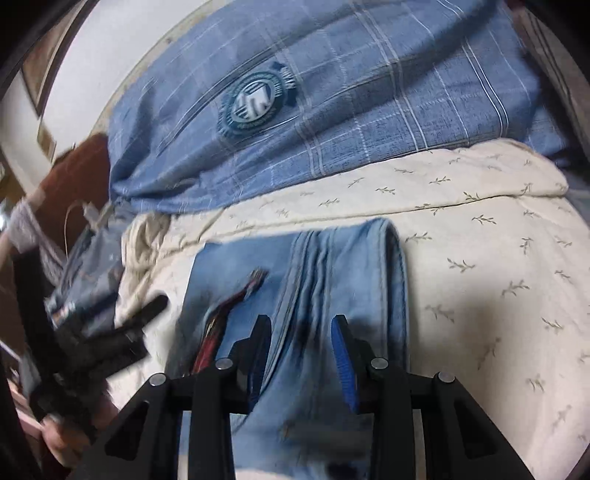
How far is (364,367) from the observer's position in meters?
0.074

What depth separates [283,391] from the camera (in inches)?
4.55

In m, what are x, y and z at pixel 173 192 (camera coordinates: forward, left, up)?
(0.437, 0.282, 0.151)

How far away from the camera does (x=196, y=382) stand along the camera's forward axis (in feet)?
0.206

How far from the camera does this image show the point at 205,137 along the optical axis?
0.344m

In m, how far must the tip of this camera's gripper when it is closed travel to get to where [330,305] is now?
0.025

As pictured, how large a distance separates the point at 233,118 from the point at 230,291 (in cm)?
30.8

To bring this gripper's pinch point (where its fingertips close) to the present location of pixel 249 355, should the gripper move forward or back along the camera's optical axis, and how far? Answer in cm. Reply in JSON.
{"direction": "back", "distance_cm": 4.7}

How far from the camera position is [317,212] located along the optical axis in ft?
0.903

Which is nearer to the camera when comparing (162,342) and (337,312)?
(337,312)

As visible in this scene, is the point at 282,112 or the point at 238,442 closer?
the point at 238,442

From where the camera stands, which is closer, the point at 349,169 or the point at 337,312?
the point at 337,312

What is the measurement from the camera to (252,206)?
1.186 feet

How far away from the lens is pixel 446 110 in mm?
216

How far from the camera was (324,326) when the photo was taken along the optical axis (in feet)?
0.452

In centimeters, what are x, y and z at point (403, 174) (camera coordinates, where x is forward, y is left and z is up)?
(24.6, -12.9, 10.6)

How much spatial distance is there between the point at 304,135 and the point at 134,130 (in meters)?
0.431

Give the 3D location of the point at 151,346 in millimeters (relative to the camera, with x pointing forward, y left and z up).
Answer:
(262, 215, -125)

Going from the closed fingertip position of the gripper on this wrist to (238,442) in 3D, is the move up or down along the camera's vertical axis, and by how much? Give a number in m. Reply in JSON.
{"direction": "down", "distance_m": 0.070}

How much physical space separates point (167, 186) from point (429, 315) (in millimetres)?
506

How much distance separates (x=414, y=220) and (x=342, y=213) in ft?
0.277

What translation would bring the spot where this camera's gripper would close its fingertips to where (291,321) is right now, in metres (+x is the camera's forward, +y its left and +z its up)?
(0.015, 0.006, -0.004)

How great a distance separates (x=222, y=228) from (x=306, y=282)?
0.264m

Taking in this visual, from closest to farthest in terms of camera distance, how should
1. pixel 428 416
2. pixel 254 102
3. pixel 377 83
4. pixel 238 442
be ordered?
pixel 428 416 → pixel 238 442 → pixel 377 83 → pixel 254 102

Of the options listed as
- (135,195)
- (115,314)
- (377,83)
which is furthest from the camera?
(135,195)

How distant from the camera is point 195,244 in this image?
15.44 inches

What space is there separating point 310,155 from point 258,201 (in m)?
0.113
